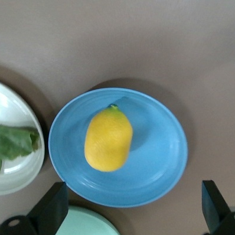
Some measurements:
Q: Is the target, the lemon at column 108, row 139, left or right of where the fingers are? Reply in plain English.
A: Compared with the jaws, the lemon at column 108, row 139 is off to the left.
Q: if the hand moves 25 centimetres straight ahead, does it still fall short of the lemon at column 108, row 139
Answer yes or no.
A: No
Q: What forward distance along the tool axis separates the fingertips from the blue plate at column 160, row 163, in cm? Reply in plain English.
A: In the gripper's forward direction, the gap from the tips to the blue plate at column 160, row 163 measures 18.5 centimetres.
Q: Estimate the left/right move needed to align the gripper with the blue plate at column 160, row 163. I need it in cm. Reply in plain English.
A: The TCP must translate sideways to align with the blue plate at column 160, row 163, by 2.9 centimetres right.
